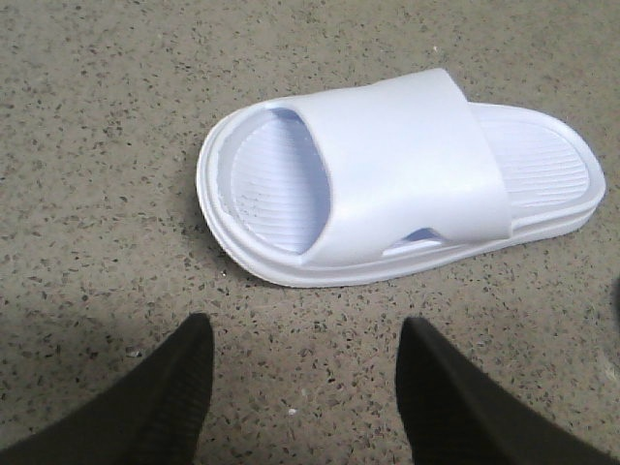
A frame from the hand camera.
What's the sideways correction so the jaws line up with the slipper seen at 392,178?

1.4 in to the right.

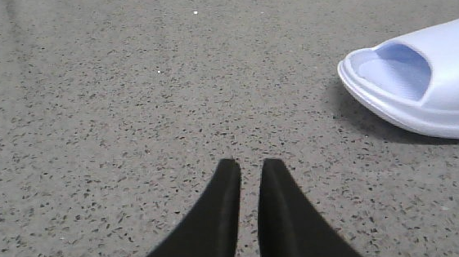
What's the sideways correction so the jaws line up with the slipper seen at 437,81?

4.3 in to the right.

